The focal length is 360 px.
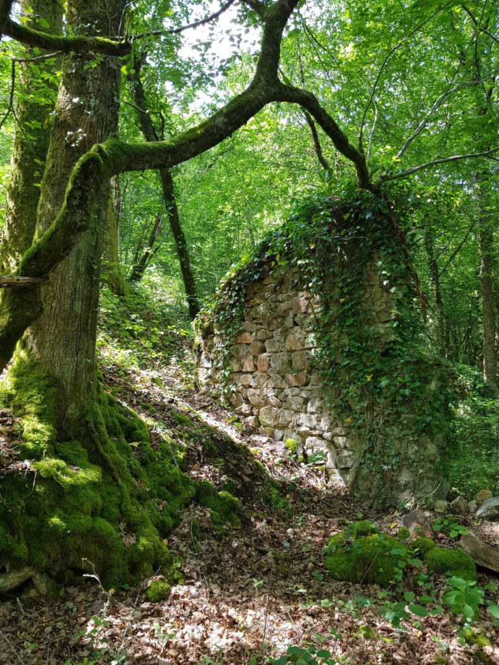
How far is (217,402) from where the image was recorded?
20.9 feet

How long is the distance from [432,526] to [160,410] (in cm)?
336

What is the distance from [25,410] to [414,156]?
859 centimetres

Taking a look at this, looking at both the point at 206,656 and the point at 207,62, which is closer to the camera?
the point at 206,656

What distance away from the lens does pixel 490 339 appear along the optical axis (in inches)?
354

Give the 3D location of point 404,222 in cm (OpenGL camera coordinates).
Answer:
(210, 149, -489)

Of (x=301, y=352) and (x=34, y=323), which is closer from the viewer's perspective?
(x=34, y=323)

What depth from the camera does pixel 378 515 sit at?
4.36 metres

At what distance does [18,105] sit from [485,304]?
34.3ft

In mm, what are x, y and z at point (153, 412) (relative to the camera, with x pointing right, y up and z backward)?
(-1202, -991, -4500)

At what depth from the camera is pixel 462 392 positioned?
4.57 meters

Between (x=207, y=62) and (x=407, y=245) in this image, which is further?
(x=407, y=245)

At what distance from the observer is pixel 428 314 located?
210 inches

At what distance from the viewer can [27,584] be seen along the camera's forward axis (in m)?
2.30

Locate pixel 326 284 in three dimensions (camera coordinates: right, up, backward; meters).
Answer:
(1.12, 0.71, -5.27)

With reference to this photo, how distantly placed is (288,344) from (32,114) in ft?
15.0

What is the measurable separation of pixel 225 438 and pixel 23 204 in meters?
3.89

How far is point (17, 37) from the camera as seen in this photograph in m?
2.35

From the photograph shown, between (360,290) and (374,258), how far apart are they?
0.47 m

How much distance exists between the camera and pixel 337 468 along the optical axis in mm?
4988

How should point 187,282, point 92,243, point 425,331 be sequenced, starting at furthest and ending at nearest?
1. point 187,282
2. point 425,331
3. point 92,243

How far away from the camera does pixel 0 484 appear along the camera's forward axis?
2.43 metres

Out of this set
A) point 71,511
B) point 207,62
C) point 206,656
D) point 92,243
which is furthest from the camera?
point 207,62
